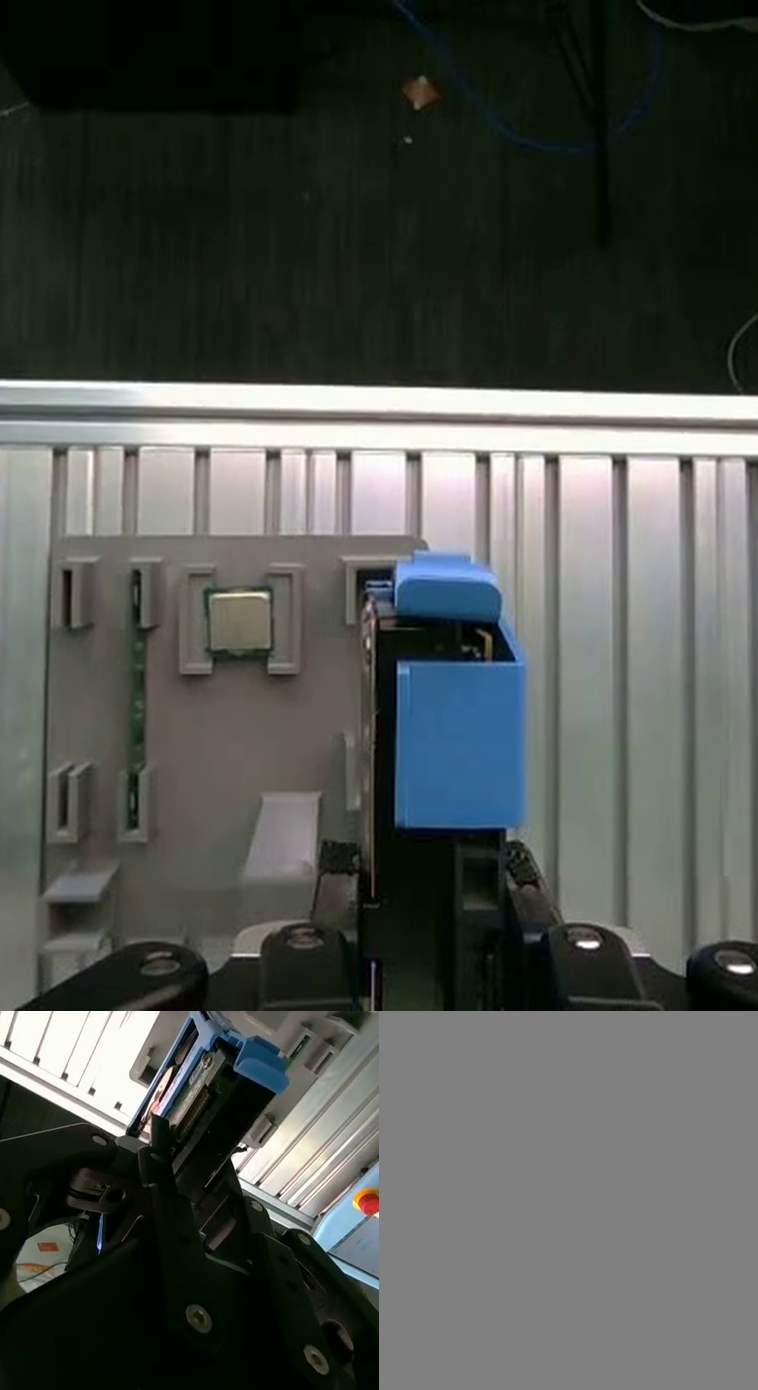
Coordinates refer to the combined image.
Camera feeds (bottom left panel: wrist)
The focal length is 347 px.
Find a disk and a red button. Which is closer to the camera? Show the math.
Disk: at (194, 1085), depth ~ 15.2 cm
Red button: at (370, 1203), depth ~ 46.1 cm
Comparison: 15.2 < 46.1
Answer: disk
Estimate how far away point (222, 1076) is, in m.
0.13
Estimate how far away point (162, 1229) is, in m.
0.09
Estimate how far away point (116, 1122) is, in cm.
48.8
